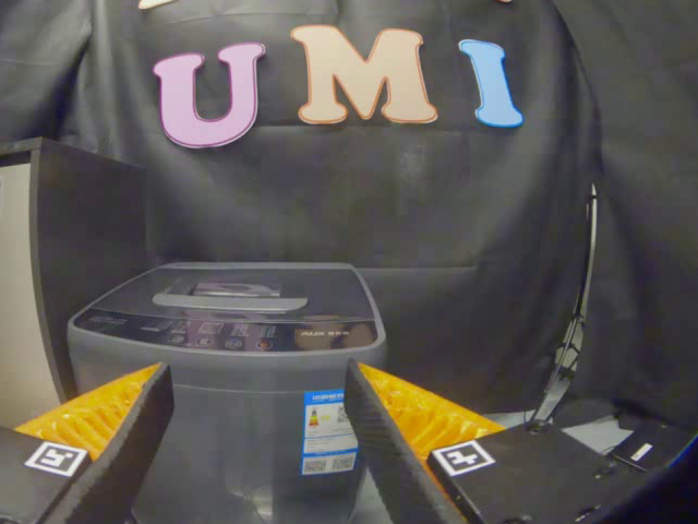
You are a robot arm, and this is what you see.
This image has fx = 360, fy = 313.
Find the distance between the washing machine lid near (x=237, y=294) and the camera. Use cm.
Approx. 47.1 centimeters.
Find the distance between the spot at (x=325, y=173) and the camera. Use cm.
Approx. 77.0 centimeters.
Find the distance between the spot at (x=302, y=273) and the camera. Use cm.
Approx. 58.8 centimeters.
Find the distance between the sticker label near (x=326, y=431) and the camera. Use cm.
Approx. 37.3 centimeters.
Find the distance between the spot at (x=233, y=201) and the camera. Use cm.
Approx. 77.9 centimeters.
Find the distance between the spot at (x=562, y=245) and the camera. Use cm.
Approx. 87.4 centimeters.
